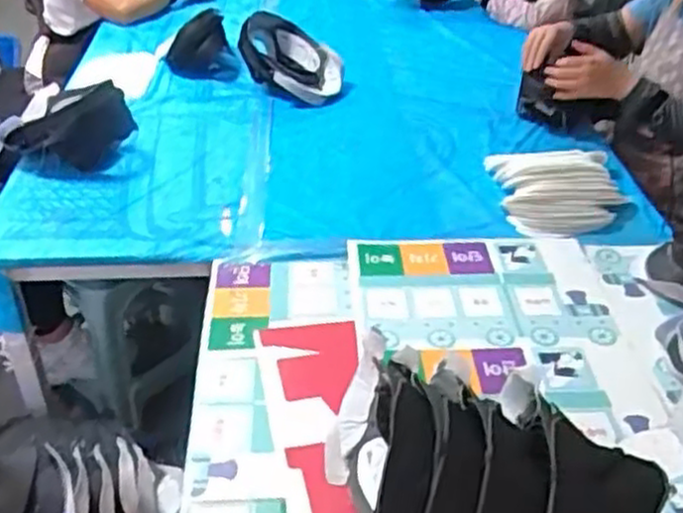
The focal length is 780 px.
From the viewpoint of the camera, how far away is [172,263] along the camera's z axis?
1.31 metres

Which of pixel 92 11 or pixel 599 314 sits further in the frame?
pixel 92 11

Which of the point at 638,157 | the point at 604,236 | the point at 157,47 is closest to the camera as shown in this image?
the point at 604,236

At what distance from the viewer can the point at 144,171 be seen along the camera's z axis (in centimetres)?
152.6

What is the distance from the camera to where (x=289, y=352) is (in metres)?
1.10

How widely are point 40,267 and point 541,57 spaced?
1.11 metres

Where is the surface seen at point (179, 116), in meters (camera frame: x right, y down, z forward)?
(-0.360, -0.312, 1.724)

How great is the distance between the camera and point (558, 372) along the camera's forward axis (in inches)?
42.63

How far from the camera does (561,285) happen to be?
123.5cm

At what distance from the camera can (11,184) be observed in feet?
4.83

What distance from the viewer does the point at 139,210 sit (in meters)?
1.47

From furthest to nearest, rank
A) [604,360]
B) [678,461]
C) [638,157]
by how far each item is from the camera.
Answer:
[638,157], [604,360], [678,461]

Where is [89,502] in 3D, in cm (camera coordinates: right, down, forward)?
(-38.9, 38.1, 120.3)

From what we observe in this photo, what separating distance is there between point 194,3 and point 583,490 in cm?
180.6

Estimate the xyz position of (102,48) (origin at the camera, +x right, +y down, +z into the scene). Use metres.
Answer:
(-0.673, -0.588, 2.175)

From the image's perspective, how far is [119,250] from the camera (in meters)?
1.31

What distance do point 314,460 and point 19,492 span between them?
1.740 feet

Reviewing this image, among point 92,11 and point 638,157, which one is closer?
point 638,157

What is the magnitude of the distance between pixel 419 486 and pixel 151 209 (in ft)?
2.93

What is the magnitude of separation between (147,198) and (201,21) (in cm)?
54.7

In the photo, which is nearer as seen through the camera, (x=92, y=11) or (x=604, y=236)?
(x=604, y=236)

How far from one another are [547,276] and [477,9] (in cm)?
135.9

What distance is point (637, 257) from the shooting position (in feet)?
4.25
